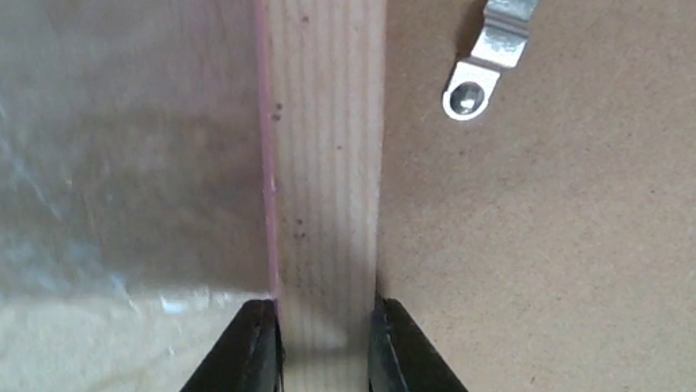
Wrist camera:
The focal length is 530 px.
According to the wrist camera, the silver retaining clip at (493,46) sits relative to the claw's center line at 4.9cm up.
Measured sideways from the fingers, the position of the silver retaining clip at (493,46) is 2.7cm to the right.
Only counting the approach direction, the silver retaining clip at (493,46) is forward of the fingertip plane by 1.0cm.
